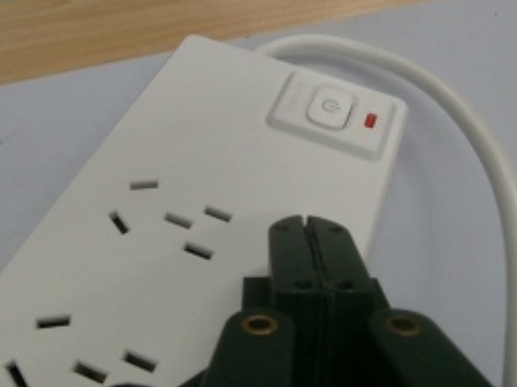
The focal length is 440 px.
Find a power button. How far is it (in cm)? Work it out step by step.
Pixel: (329, 110)
Opposite edges: (312, 101), (349, 114)
Apparent size = sqrt((349 - 312)^2 + (114 - 101)^2) = 39 px
Actual size: about 1.3 cm
Distance = focal length * actual size / apparent size = 440 * 1.3 / 39 = 14.7 cm
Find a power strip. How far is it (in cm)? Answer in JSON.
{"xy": [252, 142], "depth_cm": 13.8}
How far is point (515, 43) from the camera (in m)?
0.217
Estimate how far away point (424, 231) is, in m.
0.157
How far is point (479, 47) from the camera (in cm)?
21.4
